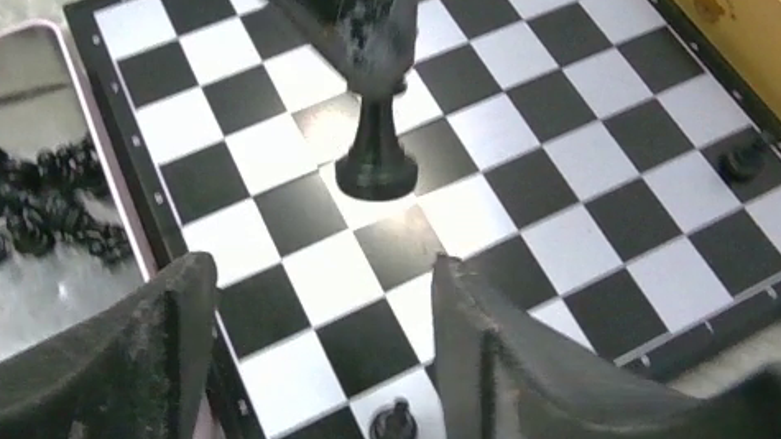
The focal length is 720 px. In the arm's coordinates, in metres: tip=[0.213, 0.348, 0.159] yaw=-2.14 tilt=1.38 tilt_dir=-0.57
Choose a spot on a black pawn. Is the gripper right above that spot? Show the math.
Black pawn: at (392, 431)
Going straight down, the gripper lands at: (332, 410)
Gap right in the picture ≈ 0.021 m
Gap up in the picture ≈ -0.008 m
Picture right, in the arm's axes = (cos(yaw), sin(yaw)) = (cos(-2.14), sin(-2.14)) = (-0.539, -0.842)
Picture up, in the arm's axes = (-sin(yaw), cos(yaw)) = (0.842, -0.539)
Move = gap right × picture right + gap up × picture up = 0.021 × (-0.539, -0.842) + (-0.008) × (0.842, -0.539) = (-0.018, -0.013) m
Target = tip + move = (0.213, 0.348) + (-0.018, -0.013) = (0.195, 0.335) m
Length of the move = √((-0.018)² + (-0.013)²) = 0.022 m
Lined up (within 0.02 m)? 0.022 ≥ 0.02, so no
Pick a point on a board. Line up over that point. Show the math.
Board: at (576, 110)
Going straight down, the gripper lands at: (332, 410)
Gap right in the picture ≈ 0.110 m
Gap up in the picture ≈ 0.133 m
Picture right, in the arm's axes = (cos(yaw), sin(yaw)) = (cos(-2.14), sin(-2.14)) = (-0.539, -0.842)
Picture up, in the arm's axes = (-sin(yaw), cos(yaw)) = (0.842, -0.539)
Move = gap right × picture right + gap up × picture up = 0.110 × (-0.539, -0.842) + 0.133 × (0.842, -0.539) = (0.053, -0.164) m
Target = tip + move = (0.213, 0.348) + (0.053, -0.164) = (0.266, 0.184) m
Length of the move = √(0.053² + (-0.164)²) = 0.172 m
Lined up before moving (within 0.02 m)? 0.172 ≥ 0.02, so no
